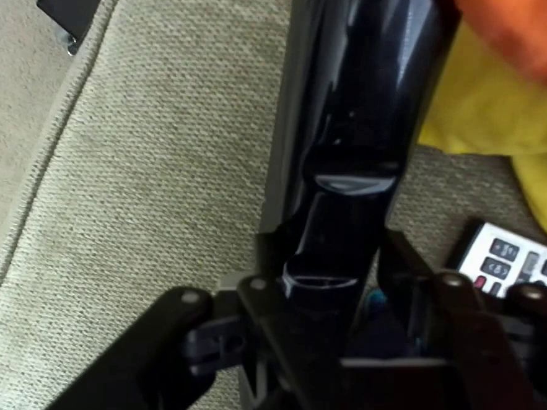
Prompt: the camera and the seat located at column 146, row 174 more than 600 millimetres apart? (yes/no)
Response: no

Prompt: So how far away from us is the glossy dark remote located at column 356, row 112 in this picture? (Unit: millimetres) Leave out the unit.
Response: 127

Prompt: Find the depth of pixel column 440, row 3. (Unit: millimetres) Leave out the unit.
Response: 113

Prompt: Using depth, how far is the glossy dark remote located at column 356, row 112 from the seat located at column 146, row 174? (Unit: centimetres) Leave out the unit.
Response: 14.8

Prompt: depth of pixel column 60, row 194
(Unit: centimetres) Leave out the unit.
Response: 25.0

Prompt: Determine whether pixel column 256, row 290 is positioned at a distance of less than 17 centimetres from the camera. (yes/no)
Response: yes

